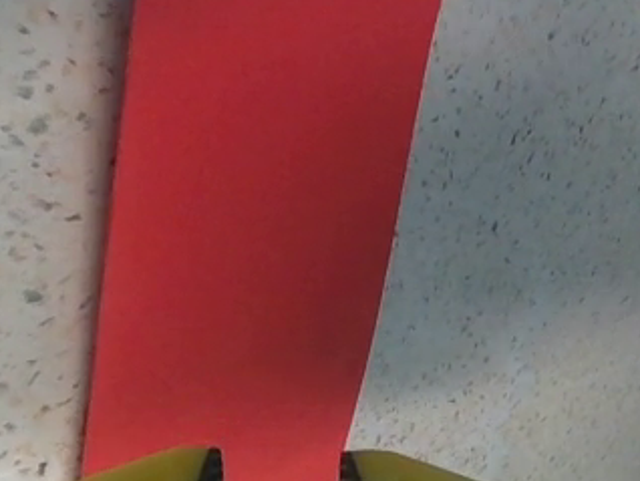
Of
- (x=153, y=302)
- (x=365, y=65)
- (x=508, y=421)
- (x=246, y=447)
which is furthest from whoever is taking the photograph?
(x=508, y=421)

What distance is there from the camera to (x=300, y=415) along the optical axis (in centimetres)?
23.1

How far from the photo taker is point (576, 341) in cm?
36.9

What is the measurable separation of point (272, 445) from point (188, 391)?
44 mm

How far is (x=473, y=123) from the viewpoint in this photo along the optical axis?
250 mm

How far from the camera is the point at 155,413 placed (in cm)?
18.8

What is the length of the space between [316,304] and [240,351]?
27 millimetres

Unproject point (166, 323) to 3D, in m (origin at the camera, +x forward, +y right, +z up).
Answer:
(0.180, -0.036, -0.019)

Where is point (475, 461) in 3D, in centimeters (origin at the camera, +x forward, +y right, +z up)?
(33.4, 6.4, -9.1)

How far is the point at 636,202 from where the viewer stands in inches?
14.48

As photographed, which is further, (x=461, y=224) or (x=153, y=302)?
(x=461, y=224)

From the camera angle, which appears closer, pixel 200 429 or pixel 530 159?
pixel 200 429

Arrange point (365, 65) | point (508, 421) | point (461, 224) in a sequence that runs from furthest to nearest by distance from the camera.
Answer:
point (508, 421) > point (461, 224) > point (365, 65)

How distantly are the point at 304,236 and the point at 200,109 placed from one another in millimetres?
54

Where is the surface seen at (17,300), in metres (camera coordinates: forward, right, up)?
(0.154, -0.061, -0.012)

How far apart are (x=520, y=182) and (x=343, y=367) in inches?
3.87

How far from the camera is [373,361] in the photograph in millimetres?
253

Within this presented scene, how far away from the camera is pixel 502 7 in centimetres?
24.1

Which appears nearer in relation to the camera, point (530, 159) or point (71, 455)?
point (71, 455)

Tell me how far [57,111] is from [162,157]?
0.077ft

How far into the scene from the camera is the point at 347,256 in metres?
0.221

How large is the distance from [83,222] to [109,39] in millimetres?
38

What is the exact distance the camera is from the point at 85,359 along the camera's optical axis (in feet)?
0.560
